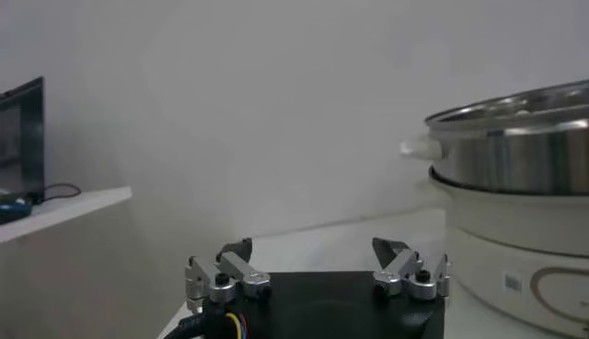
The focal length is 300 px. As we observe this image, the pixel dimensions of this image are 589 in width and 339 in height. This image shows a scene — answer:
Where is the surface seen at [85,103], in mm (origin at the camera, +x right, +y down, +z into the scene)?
(-523, -169, 738)

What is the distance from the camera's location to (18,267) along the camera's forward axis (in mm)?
875

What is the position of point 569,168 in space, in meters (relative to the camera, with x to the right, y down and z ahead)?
(0.215, -0.003, 0.237)

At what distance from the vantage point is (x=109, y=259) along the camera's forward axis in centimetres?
82.3

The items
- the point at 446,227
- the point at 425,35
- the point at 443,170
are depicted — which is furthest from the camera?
the point at 425,35

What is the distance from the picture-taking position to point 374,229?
0.633m

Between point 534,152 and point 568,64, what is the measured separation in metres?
0.503

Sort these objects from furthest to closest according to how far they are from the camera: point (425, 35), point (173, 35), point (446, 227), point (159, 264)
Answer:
1. point (159, 264)
2. point (173, 35)
3. point (425, 35)
4. point (446, 227)

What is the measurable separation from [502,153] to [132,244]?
84.8cm

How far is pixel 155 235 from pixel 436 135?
72.1 cm

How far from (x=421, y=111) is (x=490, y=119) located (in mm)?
384

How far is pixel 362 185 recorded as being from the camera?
68.7 cm

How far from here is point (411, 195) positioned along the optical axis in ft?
2.222

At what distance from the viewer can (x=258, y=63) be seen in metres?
0.662

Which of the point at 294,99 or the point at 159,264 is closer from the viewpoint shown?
the point at 294,99

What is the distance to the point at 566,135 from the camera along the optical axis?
233mm

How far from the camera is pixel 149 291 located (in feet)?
2.717

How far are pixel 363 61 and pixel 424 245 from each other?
0.384 meters

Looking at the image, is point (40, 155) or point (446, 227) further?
point (40, 155)

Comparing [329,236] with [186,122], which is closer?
[329,236]

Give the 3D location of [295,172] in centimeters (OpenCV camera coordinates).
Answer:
(-0.3, 0.1, 70.2)

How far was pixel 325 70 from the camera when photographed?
645 mm

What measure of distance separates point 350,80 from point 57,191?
78.7cm
